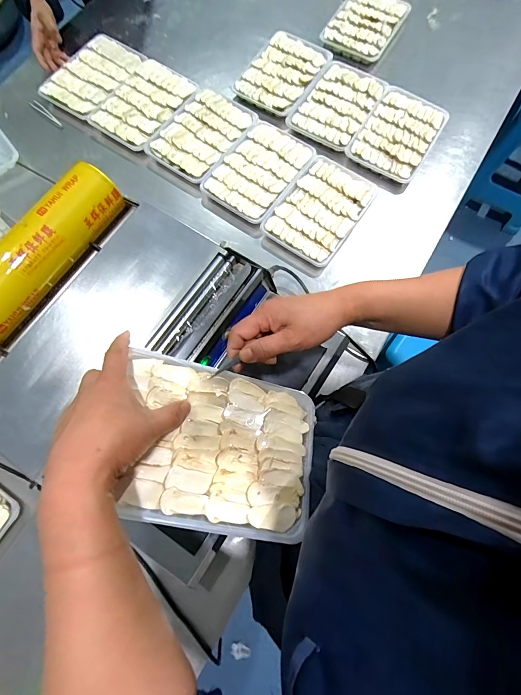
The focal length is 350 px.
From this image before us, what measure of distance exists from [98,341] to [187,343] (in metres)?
0.144

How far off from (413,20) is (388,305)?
0.985 meters

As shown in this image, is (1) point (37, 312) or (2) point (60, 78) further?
(2) point (60, 78)

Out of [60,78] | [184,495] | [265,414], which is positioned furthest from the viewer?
[60,78]

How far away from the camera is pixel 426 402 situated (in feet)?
0.679

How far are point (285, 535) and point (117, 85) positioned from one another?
1003 millimetres

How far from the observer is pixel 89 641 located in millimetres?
195

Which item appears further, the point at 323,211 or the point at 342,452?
the point at 323,211

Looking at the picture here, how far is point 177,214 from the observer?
0.748 m

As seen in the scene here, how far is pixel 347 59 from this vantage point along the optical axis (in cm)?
85.5

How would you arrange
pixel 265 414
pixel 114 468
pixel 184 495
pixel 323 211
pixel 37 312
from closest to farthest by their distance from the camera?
1. pixel 114 468
2. pixel 184 495
3. pixel 265 414
4. pixel 37 312
5. pixel 323 211

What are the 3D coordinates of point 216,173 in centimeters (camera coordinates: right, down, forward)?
(-9.5, -37.4, 74.5)

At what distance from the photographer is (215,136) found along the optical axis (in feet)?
2.526

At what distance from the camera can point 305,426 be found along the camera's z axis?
1.287 ft

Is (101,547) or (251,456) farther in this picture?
(251,456)

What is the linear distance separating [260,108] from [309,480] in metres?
0.824

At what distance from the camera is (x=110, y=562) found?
0.217 m

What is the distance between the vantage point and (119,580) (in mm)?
216

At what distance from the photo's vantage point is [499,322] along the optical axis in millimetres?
219

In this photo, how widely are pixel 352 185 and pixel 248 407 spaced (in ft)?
1.874

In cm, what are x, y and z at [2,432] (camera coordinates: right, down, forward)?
(-38.8, 12.8, 52.2)

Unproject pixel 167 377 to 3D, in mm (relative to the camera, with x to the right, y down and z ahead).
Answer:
(-98, 32, 367)

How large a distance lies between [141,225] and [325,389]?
1.447ft
